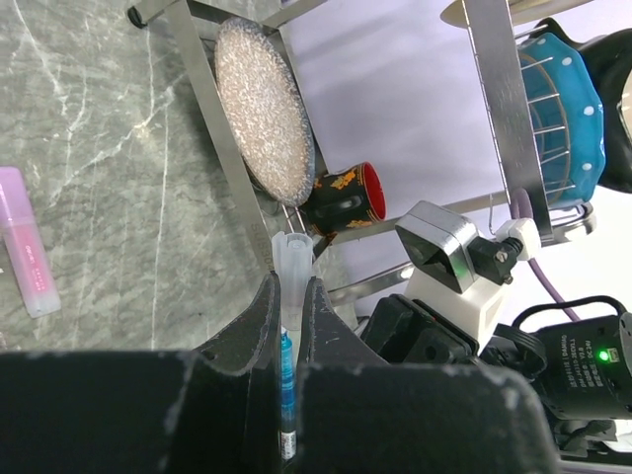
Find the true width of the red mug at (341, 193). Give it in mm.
93 mm

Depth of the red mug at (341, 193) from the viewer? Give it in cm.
61.2 cm

